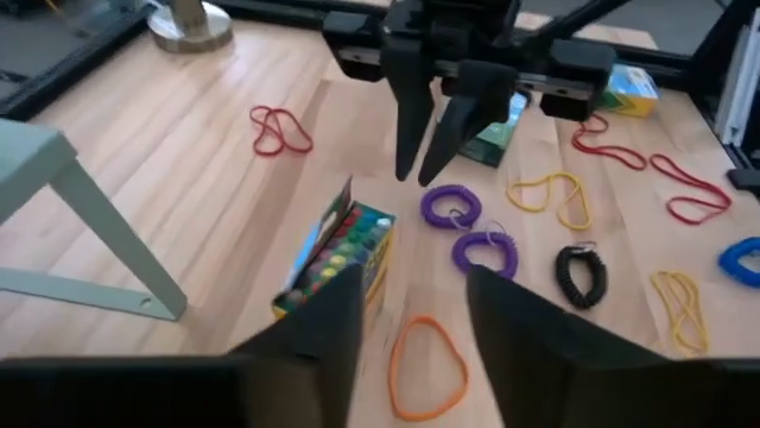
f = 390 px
### left or right for the purple coil at (453, 190)
right

### How much does the wrist need to advance for the fingertips to be even with the purple coil at (453, 190)? In centimeters, please. Round it.
24cm

